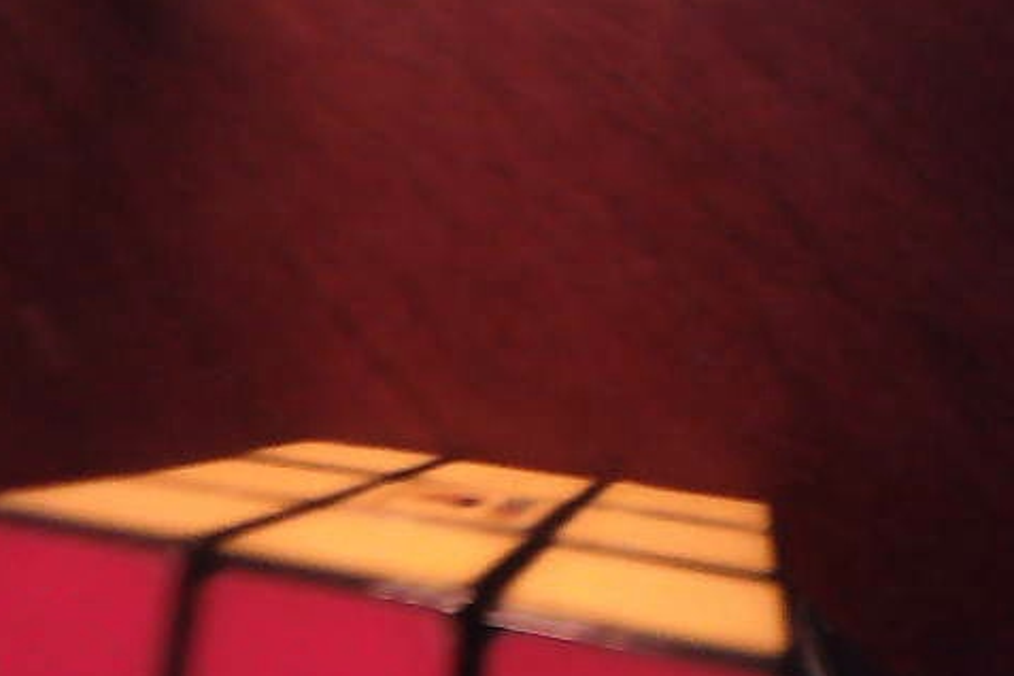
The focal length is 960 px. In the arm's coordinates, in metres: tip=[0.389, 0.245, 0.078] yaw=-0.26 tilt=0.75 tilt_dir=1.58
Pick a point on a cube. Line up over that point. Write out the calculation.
Cube: pixel (383, 609)
Spot straight below the gripper: (408, 619)
Gap right in the image: about 0.011 m, after correcting for the viewing angle (in raw pixels, the point is left of the landing spot)
Gap up in the image: about 0.008 m
Image right, in the arm's axes = (cos(yaw), sin(yaw)) = (cos(-0.26), sin(-0.26)) = (0.966, -0.257)
Image up, in the arm's axes = (-sin(yaw), cos(yaw)) = (0.257, 0.966)
Move = gap right * image right + gap up * image up = 0.011 * (0.966, -0.257) + 0.008 * (0.257, 0.966) = (0.013, 0.005) m
New position = tip + move = (0.389, 0.245) + (0.013, 0.005) = (0.402, 0.250) m
Distance to move = sqrt(0.013^2 + 0.005^2) = 0.014 m
Already lined up (within 0.02 m)? 0.014 < 0.02, so yes
